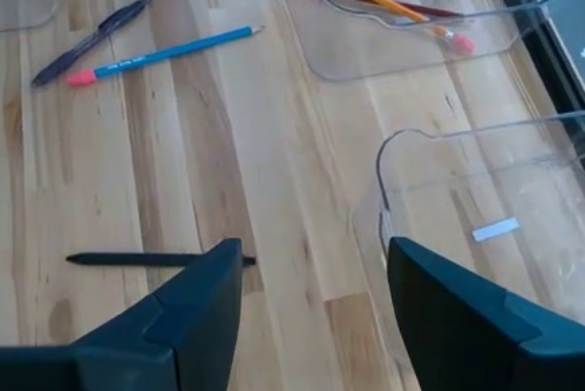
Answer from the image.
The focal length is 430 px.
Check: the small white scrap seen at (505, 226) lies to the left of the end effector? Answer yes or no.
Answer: No.
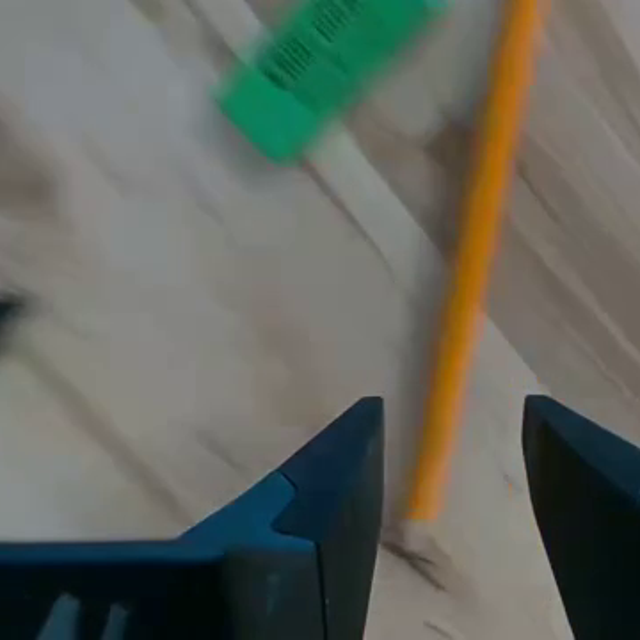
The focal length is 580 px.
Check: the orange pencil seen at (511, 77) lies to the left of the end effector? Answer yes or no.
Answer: No.
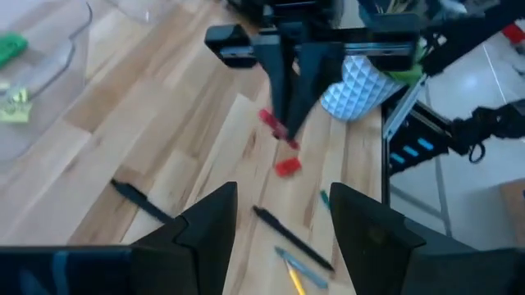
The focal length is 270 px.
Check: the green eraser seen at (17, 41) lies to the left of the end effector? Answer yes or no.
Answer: Yes.
